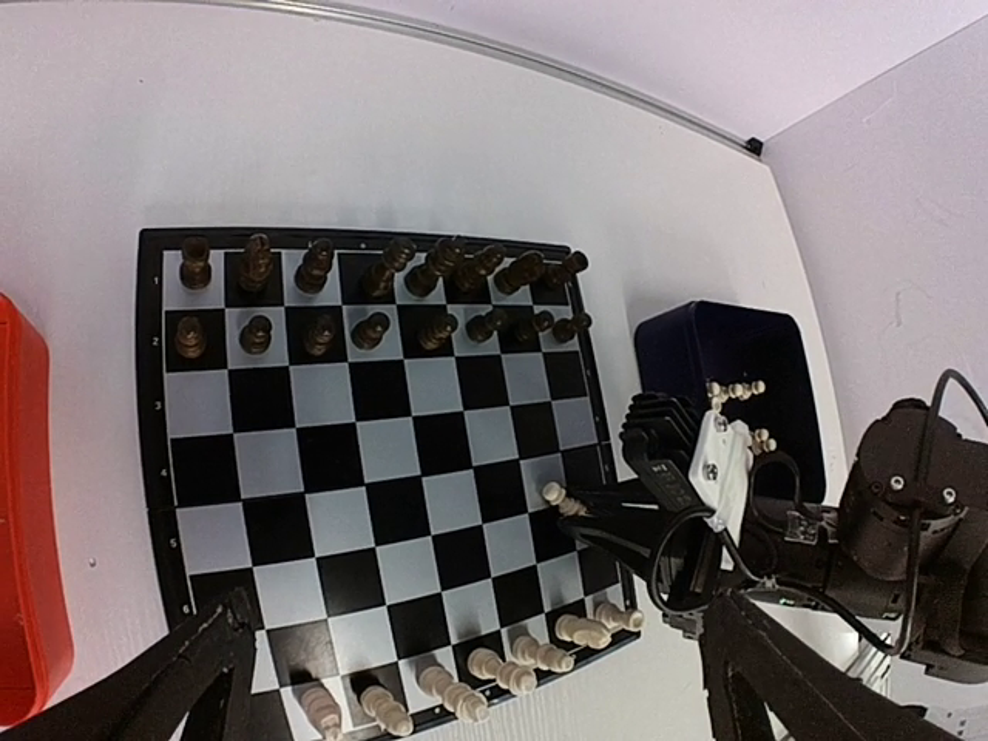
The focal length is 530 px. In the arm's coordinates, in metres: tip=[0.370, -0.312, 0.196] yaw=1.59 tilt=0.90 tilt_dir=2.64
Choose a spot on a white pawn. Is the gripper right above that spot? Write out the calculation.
White pawn: at (485, 664)
Spot straight below the gripper: (294, 562)
Gap right in the picture ~ 0.098 m
Gap up in the picture ~ -0.056 m
Picture right, in the arm's axes = (cos(yaw), sin(yaw)) = (cos(1.59), sin(1.59)) = (-0.019, 1.000)
Picture up, in the arm's axes = (-sin(yaw), cos(yaw)) = (-1.000, -0.019)
Move = gap right * picture right + gap up * picture up = 0.098 * (-0.019, 1.000) + (-0.056) * (-1.000, -0.019) = (0.054, 0.099) m
Target = tip + move = (0.370, -0.312) + (0.054, 0.099) = (0.424, -0.213) m
Distance to move = sqrt(0.054**2 + 0.099**2) = 0.113 m
Lined up (within 0.02 m)? 0.113 >= 0.02, so no
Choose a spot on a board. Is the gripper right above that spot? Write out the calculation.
Board: at (351, 485)
Spot straight below the gripper: (294, 562)
Gap right in the picture ~ 0.028 m
Gap up in the picture ~ 0.040 m
Picture right, in the arm's axes = (cos(yaw), sin(yaw)) = (cos(1.59), sin(1.59)) = (-0.019, 1.000)
Picture up, in the arm's axes = (-sin(yaw), cos(yaw)) = (-1.000, -0.019)
Move = gap right * picture right + gap up * picture up = 0.028 * (-0.019, 1.000) + 0.040 * (-1.000, -0.019) = (-0.041, 0.027) m
Target = tip + move = (0.370, -0.312) + (-0.041, 0.027) = (0.329, -0.285) m
Distance to move = sqrt((-0.041)**2 + 0.027**2) = 0.049 m
Lined up (within 0.02 m)? 0.049 >= 0.02, so no
